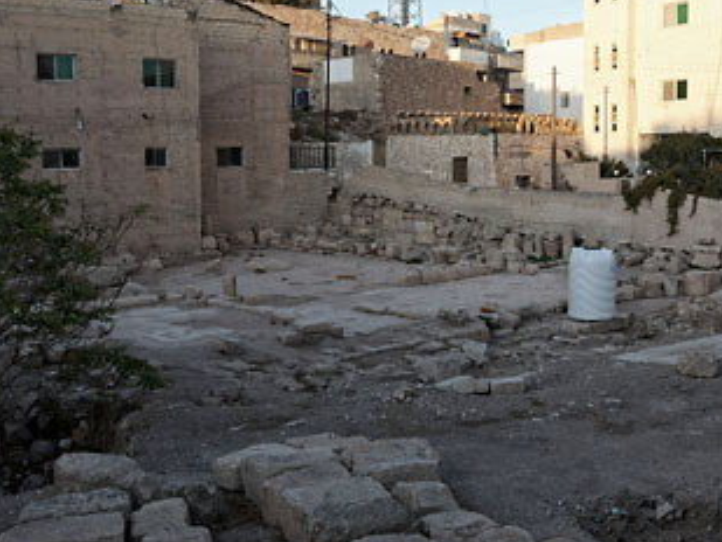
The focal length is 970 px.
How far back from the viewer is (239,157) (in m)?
27.1

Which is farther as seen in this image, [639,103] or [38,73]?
[639,103]

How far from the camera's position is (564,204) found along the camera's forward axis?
2256cm

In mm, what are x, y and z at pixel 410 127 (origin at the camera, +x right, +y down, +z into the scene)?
(1735, -5106, 34334)

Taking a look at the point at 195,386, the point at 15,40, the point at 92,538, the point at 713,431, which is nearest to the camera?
the point at 92,538

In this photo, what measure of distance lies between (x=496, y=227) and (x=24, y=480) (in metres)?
16.3

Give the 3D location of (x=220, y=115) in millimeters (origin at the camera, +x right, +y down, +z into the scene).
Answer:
(-3903, -4328, 26793)

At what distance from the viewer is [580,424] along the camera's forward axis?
27.8 feet

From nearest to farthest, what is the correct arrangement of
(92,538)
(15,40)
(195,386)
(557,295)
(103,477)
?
(92,538)
(103,477)
(195,386)
(557,295)
(15,40)

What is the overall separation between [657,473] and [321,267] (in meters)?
16.5

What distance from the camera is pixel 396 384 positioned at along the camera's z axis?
1077cm

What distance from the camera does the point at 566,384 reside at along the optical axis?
32.5 feet

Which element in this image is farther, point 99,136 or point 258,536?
point 99,136

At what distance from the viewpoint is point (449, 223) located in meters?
25.2

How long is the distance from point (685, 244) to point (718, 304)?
8015 millimetres

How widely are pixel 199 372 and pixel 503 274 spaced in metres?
10.3

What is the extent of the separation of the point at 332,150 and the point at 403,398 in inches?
800

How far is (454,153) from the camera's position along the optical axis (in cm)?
3081

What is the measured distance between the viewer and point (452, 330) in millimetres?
14458

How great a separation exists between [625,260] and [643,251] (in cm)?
75

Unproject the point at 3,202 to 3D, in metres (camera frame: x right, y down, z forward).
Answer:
(-2.94, -0.57, 7.91)

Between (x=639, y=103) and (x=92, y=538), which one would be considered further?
(x=639, y=103)

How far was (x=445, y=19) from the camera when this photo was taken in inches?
2223
